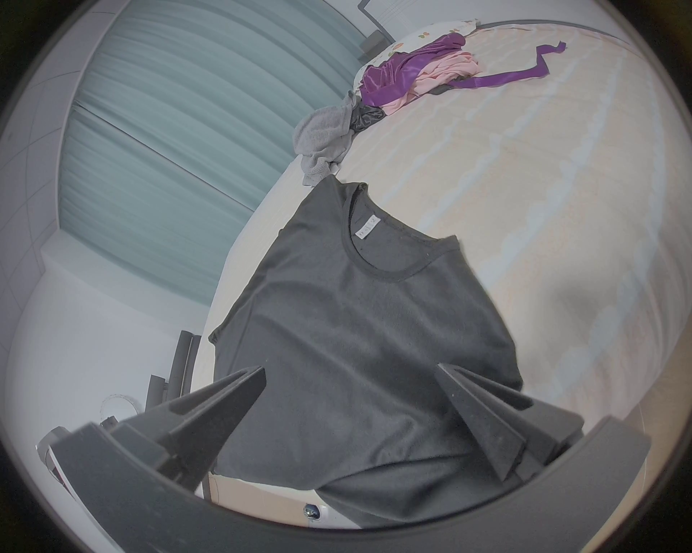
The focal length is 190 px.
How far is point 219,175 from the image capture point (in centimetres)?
125.9

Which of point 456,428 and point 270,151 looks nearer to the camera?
point 456,428

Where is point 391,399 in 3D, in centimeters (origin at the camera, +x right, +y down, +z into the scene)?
(3.1, 8.3, 11.0)

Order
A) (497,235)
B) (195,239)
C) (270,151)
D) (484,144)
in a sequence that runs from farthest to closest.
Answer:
1. (195,239)
2. (270,151)
3. (484,144)
4. (497,235)

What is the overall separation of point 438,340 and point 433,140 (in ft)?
0.796

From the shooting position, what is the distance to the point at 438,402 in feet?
0.293

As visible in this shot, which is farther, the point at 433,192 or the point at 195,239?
the point at 195,239

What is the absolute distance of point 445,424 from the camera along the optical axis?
8.0 cm

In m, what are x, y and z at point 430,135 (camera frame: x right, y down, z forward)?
(0.118, -0.195, 0.207)

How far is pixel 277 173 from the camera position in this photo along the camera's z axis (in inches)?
54.76

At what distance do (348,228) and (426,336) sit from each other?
0.166 meters

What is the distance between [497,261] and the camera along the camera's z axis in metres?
0.103

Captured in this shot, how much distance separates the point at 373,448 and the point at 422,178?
25.2 cm

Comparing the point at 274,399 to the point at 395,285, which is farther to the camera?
the point at 274,399

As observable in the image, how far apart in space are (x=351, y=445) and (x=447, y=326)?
4.38 inches

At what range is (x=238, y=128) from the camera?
1060mm

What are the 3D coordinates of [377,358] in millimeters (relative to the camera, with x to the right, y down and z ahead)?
(25, 62, 133)

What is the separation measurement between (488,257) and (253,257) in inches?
24.90

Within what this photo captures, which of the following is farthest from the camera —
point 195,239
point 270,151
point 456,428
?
point 195,239

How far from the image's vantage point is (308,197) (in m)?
0.342

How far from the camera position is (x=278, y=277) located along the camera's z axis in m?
0.325

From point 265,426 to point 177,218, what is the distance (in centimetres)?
206.6

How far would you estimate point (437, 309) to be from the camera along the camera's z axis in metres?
0.118
